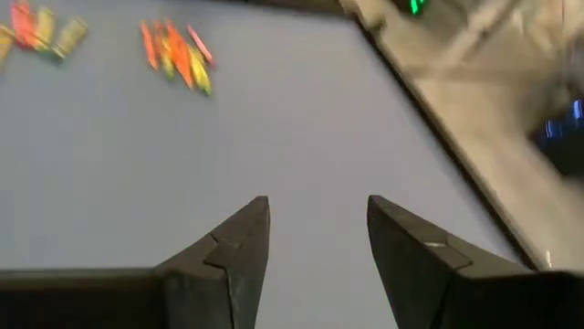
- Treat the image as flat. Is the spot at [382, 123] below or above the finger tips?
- above
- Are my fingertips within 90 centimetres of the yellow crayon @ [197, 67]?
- yes
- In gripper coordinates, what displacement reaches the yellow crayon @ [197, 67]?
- left by 14.3 centimetres, up by 3.5 centimetres, forward by 34.3 centimetres
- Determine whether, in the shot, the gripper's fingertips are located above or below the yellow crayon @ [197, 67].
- below
